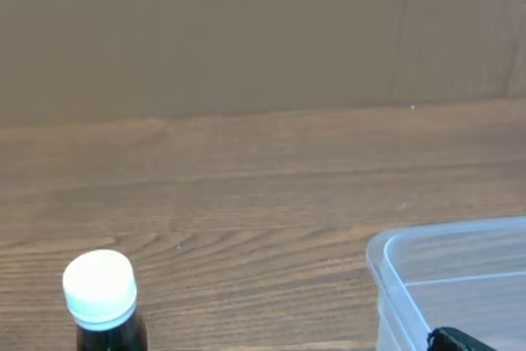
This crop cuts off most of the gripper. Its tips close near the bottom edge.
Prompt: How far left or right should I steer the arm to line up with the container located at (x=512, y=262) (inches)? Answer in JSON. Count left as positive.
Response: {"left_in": -6.1}

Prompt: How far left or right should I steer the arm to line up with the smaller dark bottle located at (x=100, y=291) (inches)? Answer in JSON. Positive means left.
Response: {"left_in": 1.5}

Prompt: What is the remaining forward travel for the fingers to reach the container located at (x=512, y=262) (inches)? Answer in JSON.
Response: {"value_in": 4.7}

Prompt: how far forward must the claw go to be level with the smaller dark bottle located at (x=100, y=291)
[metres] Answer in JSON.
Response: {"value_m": 0.081}

